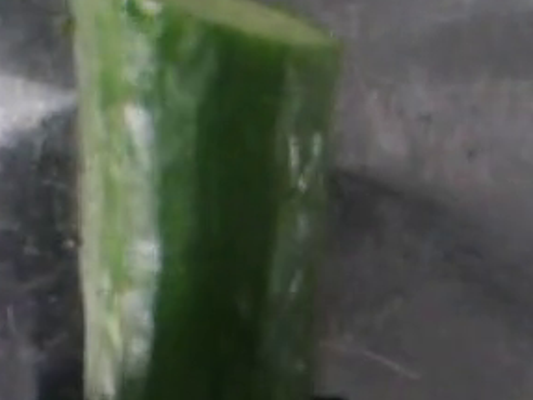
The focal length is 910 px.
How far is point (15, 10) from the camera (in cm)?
10.1
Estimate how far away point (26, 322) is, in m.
0.110
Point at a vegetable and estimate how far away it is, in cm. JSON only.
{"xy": [207, 84], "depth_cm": 8.7}
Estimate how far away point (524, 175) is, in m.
0.117
